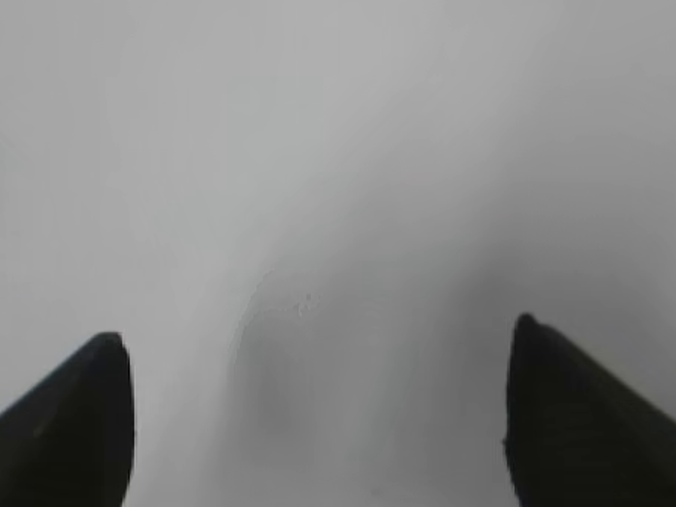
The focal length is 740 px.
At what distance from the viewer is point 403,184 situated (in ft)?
0.73

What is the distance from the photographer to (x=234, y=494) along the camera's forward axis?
198mm

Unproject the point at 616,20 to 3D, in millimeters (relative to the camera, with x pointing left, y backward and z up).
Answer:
(-88, -234, 74)

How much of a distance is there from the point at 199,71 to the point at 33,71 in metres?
0.06

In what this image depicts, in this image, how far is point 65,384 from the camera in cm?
9.8

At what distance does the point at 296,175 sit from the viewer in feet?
0.74

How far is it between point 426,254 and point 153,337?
82 mm

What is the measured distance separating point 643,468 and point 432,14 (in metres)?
0.19

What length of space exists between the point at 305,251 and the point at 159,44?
9.0 cm

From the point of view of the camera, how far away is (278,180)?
0.23 m

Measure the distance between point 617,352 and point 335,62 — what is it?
121 millimetres

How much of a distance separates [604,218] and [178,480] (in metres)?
0.14

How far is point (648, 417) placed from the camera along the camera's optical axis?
9.1 cm

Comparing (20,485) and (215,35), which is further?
(215,35)

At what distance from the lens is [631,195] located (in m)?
0.21

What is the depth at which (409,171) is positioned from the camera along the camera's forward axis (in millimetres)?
223

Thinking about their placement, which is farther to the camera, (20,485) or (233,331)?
(233,331)

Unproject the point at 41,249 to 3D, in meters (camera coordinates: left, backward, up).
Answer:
(0.089, -0.223, 0.001)

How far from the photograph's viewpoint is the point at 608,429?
0.290 feet

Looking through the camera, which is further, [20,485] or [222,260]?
[222,260]

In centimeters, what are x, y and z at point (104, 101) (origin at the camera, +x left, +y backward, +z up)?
(7.6, -23.8, 4.9)
